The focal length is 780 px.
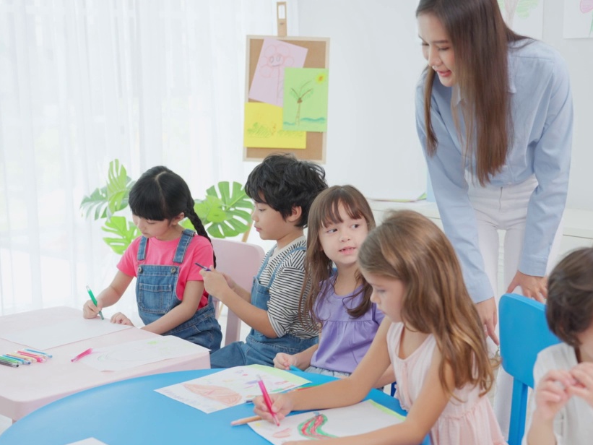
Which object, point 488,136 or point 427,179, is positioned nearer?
point 488,136

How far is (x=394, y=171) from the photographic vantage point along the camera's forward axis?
4.42m

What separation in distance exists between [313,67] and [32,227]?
4.99 ft

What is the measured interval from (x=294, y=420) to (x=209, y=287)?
88 cm

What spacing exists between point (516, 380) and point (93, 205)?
2.46 m

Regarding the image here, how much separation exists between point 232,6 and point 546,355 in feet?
11.7

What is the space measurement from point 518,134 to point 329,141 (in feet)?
10.1

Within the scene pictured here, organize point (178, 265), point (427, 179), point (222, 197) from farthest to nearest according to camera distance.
1. point (427, 179)
2. point (222, 197)
3. point (178, 265)

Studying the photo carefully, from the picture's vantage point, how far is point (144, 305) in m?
2.42

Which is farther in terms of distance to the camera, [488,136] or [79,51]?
[79,51]

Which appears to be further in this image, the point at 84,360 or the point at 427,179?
the point at 427,179

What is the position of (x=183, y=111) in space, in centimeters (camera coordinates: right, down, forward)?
(-61, -60, 423)

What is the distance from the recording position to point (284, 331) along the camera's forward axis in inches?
80.9

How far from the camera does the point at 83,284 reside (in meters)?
3.93

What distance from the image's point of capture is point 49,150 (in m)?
3.74

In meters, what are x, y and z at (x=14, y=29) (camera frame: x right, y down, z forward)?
(-1.27, -0.87, 3.55)

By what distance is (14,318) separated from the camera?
2029 mm

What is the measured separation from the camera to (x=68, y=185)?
150 inches

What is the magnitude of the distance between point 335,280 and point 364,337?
163mm

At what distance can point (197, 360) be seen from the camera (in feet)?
5.54

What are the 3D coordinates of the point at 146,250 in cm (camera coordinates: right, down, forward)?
(-47, 9, 245)

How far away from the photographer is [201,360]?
170 centimetres

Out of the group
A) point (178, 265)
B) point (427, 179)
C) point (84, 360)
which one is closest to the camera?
point (84, 360)
